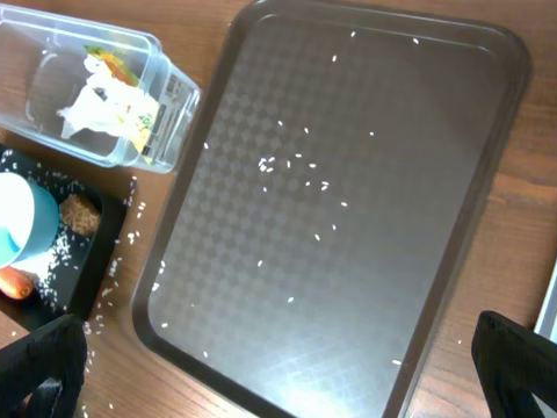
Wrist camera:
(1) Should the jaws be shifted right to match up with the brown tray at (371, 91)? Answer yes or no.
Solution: yes
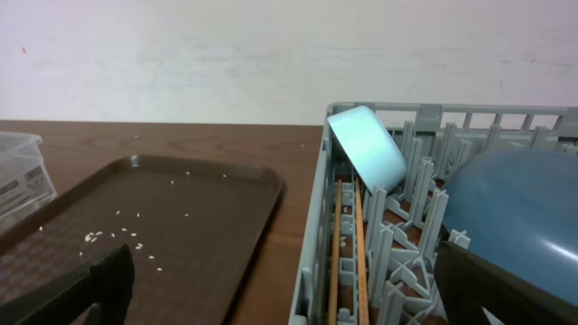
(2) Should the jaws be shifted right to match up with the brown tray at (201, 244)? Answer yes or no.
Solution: no
